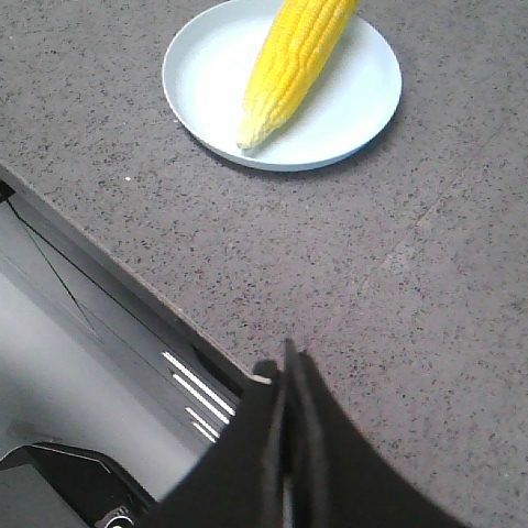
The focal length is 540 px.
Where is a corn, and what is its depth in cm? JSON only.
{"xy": [308, 26], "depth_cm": 40.2}
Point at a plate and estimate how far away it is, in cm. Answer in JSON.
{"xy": [352, 99], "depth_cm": 43.7}
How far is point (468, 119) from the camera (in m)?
0.435
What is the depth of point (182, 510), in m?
0.064
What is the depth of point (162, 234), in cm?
36.9
